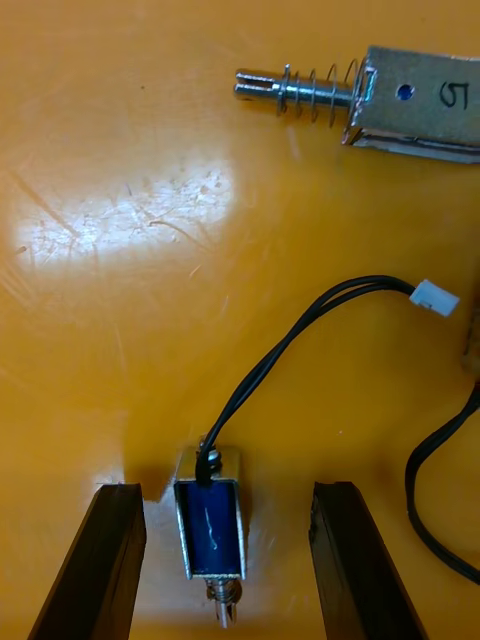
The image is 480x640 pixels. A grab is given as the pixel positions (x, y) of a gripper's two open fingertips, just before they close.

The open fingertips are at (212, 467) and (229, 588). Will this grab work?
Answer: No

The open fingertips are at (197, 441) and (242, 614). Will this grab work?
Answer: No

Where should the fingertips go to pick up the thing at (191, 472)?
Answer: [[151, 531], [293, 529]]

